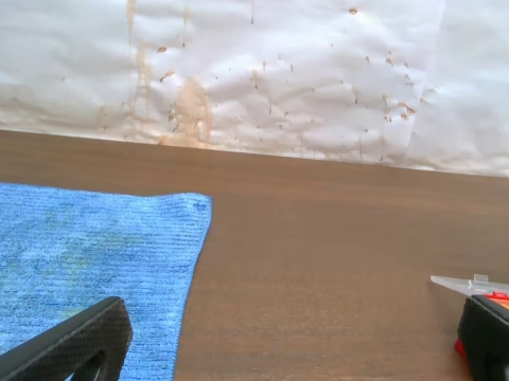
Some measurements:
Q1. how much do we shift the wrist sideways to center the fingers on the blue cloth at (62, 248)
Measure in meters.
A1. Just about 0.242 m left.

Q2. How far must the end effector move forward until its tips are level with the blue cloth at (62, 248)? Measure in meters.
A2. 0.199 m forward.

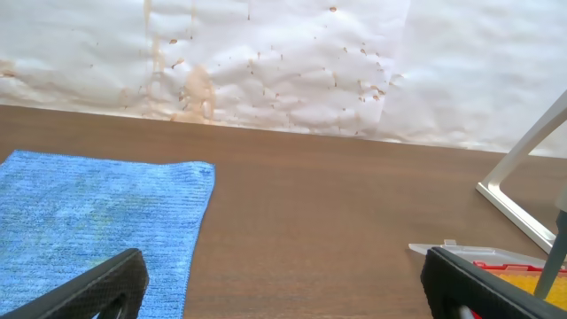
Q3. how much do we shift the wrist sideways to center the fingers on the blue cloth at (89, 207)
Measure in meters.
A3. Just about 0.242 m left.

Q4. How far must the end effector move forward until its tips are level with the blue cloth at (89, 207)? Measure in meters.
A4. 0.199 m forward.

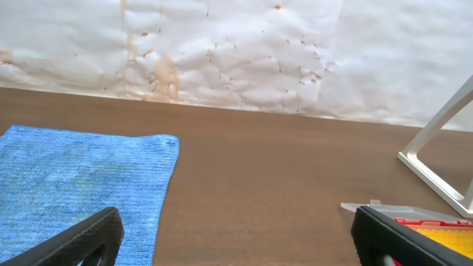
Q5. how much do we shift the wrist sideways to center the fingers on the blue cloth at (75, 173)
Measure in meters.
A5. Just about 0.242 m left.

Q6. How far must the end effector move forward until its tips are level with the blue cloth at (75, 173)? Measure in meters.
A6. 0.199 m forward.

